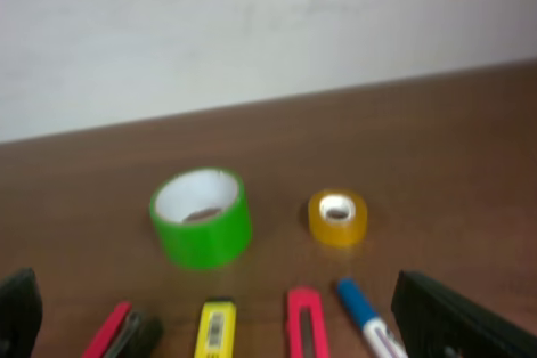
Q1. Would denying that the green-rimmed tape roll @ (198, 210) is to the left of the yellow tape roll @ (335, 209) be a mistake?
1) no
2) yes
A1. 2

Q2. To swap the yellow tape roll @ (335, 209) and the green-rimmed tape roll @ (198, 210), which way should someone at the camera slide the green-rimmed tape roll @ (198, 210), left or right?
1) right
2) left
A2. 1

